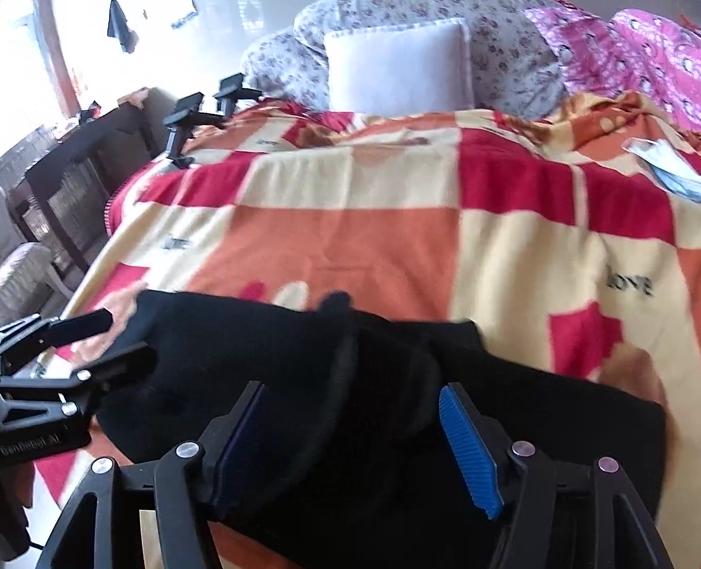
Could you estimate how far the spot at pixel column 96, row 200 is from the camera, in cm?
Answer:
180.4 cm
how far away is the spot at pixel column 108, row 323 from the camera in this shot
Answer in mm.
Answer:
185 mm
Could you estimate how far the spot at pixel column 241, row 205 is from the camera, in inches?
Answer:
13.7 in
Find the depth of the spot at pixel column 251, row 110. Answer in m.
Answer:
0.814 m
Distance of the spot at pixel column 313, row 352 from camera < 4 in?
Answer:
nope
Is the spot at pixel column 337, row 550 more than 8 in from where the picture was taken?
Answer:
nope
